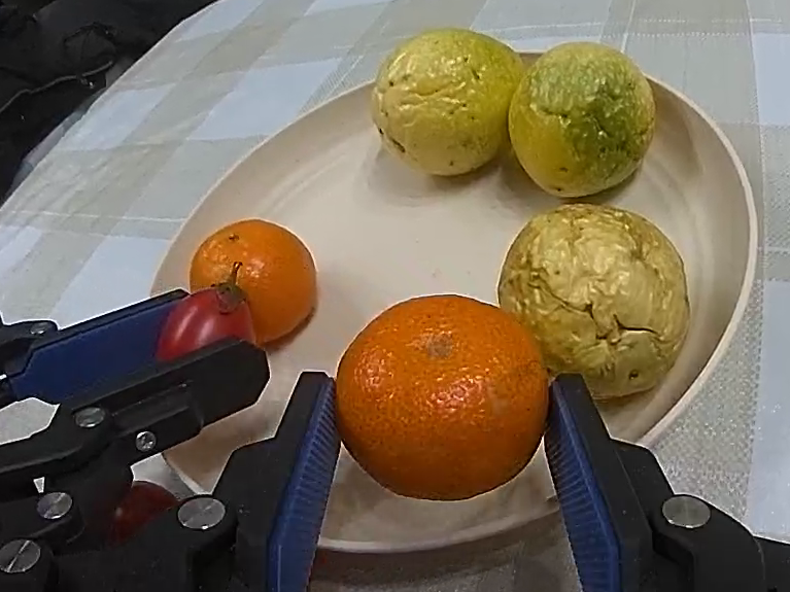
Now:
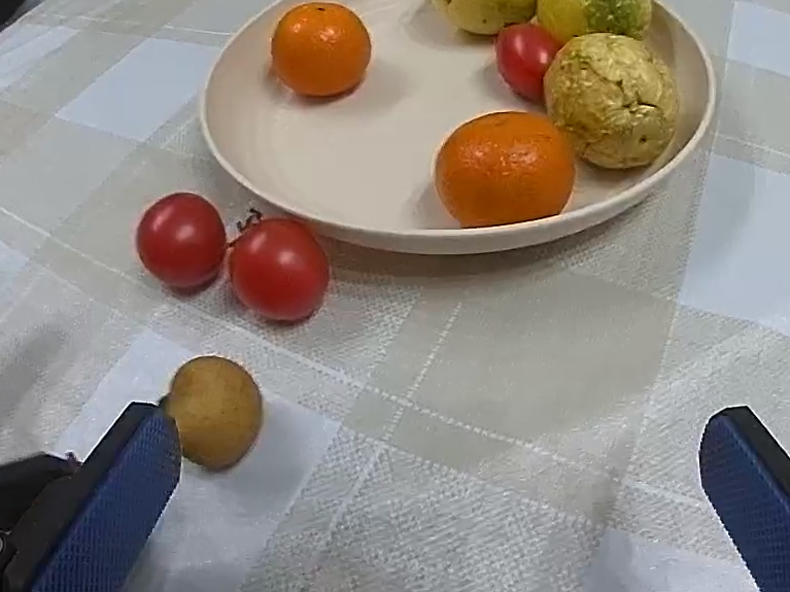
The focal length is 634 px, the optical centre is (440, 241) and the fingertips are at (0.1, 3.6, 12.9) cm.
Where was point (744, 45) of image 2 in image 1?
[776, 101]
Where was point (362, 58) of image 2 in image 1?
[306, 276]
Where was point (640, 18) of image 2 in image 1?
[639, 120]
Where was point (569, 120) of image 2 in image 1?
[539, 345]
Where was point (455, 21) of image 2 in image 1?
[419, 168]
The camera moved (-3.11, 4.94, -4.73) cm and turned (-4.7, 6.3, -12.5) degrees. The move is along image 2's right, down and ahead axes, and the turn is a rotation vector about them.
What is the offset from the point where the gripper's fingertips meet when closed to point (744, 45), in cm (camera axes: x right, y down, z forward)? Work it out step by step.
Match in image 1: (776, 101)
Lens distortion: too large to triangulate
Depth by eye ≈ 27.8 cm
Right of the camera ≈ 15.0 cm
Down from the camera ≈ -9.7 cm
From the fingertips = (right, down, depth) - fingertips = (15.0, -9.7, 27.8) - (0.1, 3.6, 12.9) = (14.9, -13.3, 14.9) cm
Between the fingers? no
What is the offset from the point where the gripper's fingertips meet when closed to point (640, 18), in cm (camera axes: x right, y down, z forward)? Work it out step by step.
Match in image 1: (639, 120)
Lens distortion: too large to triangulate
Depth by eye ≈ 23.8 cm
Right of the camera ≈ 8.1 cm
Down from the camera ≈ -9.1 cm
From the fingertips = (right, down, depth) - fingertips = (8.1, -9.1, 23.8) - (0.1, 3.6, 12.9) = (8.0, -12.7, 10.9) cm
Between the fingers? no
